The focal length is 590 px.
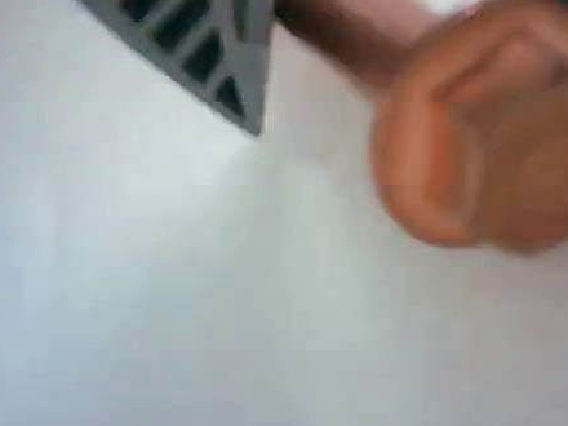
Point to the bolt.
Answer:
(500,155)

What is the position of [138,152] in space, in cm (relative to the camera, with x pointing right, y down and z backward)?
(-2.6, -1.1, -10.4)

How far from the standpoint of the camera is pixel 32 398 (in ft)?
0.39

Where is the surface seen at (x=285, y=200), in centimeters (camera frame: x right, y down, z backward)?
(0.0, -0.2, -11.6)

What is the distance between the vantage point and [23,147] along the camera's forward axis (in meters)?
0.10

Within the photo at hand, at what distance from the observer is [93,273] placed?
0.365 feet

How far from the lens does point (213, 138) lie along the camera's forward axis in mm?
106

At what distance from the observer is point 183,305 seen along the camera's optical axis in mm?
120

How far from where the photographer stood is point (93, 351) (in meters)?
0.12

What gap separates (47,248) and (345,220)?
0.190ft

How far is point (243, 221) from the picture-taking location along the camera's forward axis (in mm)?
116

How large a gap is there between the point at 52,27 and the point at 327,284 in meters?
0.07

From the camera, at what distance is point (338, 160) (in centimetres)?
11.6
